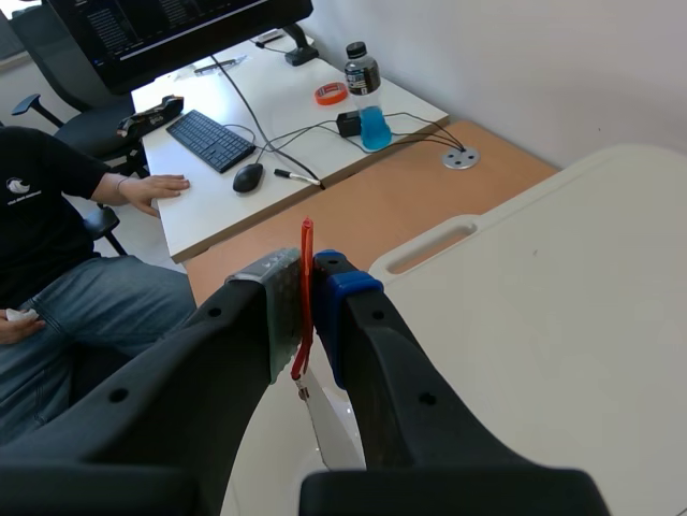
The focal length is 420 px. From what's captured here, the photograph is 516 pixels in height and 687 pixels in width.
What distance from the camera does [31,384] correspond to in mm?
945

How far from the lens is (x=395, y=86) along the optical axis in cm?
112.8

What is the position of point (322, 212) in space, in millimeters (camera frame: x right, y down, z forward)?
(-55, -87, 858)

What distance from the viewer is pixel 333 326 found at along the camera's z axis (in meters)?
0.104

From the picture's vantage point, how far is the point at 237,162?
3.440 feet

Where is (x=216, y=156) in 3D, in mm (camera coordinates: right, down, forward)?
(-344, -254, 1080)

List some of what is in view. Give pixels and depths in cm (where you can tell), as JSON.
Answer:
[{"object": "thin orange handle", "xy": [307, 295], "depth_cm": 12.2}, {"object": "keyboard", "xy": [208, 137], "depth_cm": 116.0}, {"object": "plate", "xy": [305, 474]}, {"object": "person", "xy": [63, 246], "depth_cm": 110.9}]

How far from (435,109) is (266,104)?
51.2 cm

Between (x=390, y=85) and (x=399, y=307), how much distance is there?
0.905 m

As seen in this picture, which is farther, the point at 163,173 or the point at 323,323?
the point at 163,173

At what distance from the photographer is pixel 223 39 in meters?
1.148

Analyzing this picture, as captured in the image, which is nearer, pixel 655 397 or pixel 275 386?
pixel 655 397

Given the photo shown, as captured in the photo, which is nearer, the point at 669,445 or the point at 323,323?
the point at 323,323

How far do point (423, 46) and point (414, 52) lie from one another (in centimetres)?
4.7

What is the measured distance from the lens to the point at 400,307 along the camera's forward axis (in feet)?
1.302

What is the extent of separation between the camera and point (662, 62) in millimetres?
537

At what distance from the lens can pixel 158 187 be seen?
1032 millimetres

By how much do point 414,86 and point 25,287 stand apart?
1.109m
